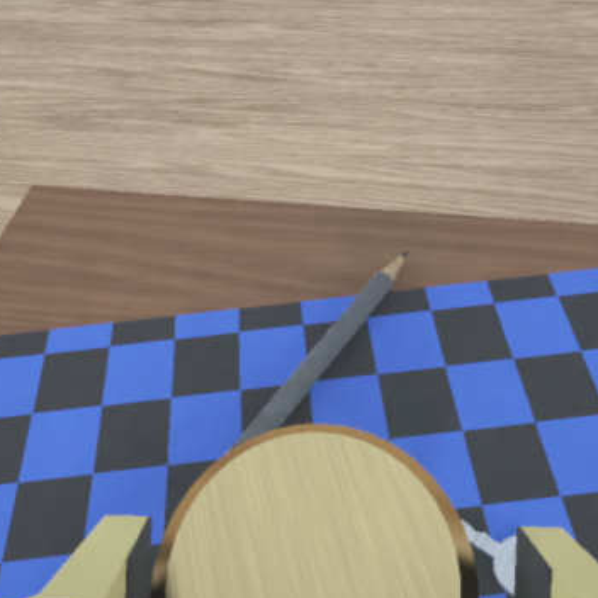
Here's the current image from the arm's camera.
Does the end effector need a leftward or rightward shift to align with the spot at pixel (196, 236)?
Left
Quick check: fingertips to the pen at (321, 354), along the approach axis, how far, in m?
Around 0.158 meters
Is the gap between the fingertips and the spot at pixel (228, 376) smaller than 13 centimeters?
No
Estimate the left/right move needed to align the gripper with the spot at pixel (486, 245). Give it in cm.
Right 9.2 centimeters
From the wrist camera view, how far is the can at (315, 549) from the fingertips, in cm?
Around 0.6 centimeters
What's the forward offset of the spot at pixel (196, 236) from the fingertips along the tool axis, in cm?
Around 22.7 centimeters
